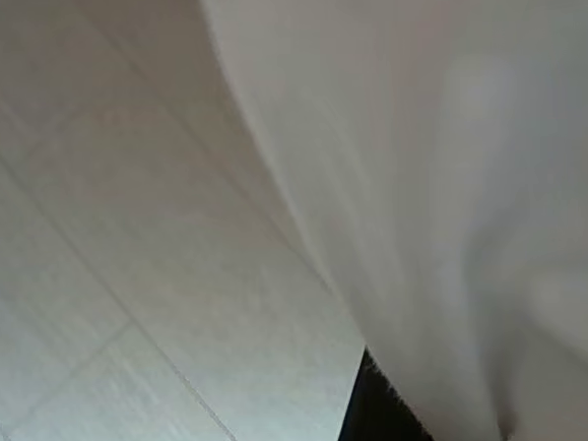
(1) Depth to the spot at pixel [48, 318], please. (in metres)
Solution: Maybe 0.930 m.
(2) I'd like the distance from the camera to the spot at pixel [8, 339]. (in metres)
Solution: 0.937 m, roughly.
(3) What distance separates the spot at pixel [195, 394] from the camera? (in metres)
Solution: 0.870 m or so.
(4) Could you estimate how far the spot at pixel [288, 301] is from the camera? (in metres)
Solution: That's 0.871 m.
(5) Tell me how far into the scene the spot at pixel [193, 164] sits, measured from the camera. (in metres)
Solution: Its depth is about 0.919 m.
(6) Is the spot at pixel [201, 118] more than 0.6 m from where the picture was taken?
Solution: yes
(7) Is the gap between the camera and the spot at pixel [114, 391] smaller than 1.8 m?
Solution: yes
